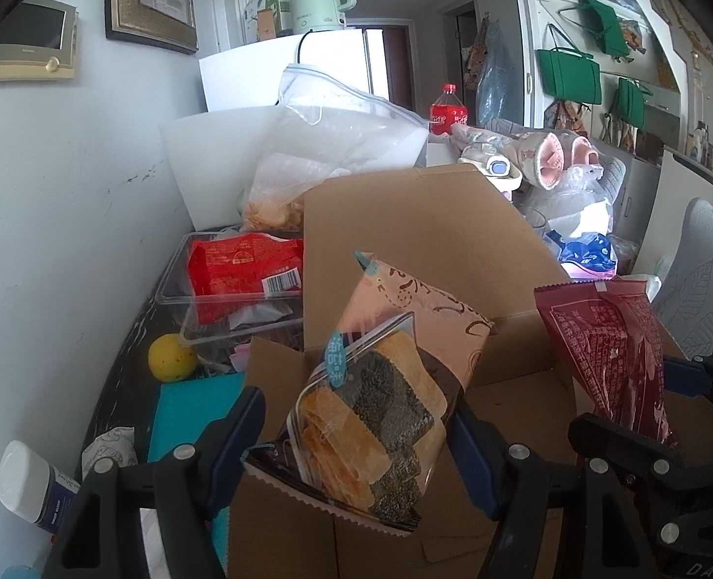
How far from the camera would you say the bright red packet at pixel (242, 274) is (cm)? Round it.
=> 30 centimeters
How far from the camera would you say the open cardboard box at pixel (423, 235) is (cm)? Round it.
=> 26 centimeters
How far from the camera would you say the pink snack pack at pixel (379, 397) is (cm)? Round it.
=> 9 centimeters
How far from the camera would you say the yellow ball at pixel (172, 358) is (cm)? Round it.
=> 26 centimeters
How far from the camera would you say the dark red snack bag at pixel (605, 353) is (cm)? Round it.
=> 9 centimeters
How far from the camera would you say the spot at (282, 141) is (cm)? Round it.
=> 31 centimeters
